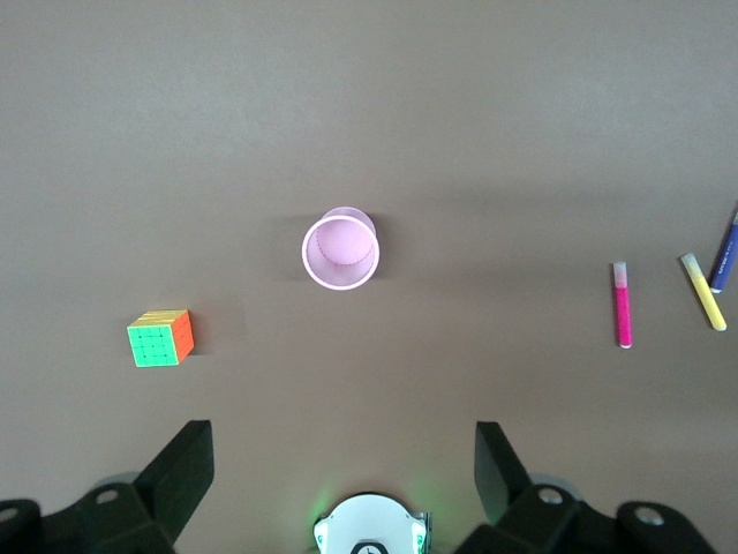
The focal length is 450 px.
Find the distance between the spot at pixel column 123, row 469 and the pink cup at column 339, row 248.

Somewhere around 21 in.

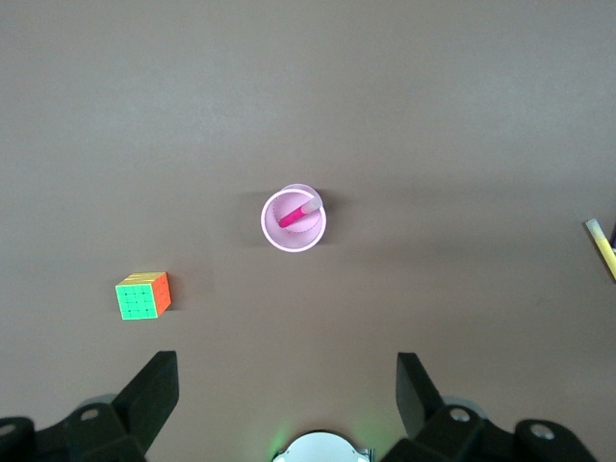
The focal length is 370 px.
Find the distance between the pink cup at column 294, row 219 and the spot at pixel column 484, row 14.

Somewhere around 16 in.

